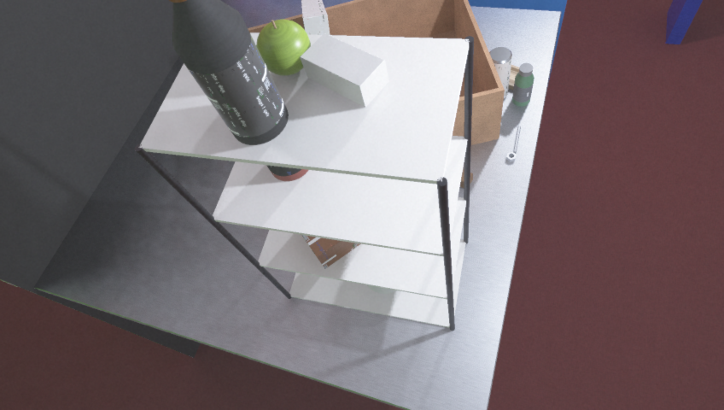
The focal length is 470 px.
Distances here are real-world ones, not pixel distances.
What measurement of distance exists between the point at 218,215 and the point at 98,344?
164.9cm

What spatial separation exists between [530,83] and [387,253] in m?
0.570

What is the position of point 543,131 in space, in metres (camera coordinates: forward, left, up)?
(2.084, -0.798, 0.325)

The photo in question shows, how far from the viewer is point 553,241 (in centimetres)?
183.8

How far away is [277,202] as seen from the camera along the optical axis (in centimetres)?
70.4

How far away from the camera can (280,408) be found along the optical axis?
172.5 centimetres

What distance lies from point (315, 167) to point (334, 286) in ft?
1.870

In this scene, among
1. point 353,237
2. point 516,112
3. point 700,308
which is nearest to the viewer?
point 353,237

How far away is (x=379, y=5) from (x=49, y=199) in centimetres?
95.9

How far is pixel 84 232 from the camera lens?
122.6 cm

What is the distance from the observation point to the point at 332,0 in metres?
1.488

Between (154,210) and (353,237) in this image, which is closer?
(353,237)

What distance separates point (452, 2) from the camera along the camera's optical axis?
1.249m

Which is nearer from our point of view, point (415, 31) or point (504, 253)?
point (504, 253)

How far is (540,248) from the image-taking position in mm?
1832

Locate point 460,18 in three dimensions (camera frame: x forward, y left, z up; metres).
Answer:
(1.215, -0.253, 0.478)

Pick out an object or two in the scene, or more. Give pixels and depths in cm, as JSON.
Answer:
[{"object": "bottle", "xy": [523, 85], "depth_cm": 110.2}]

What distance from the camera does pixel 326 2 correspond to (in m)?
1.490
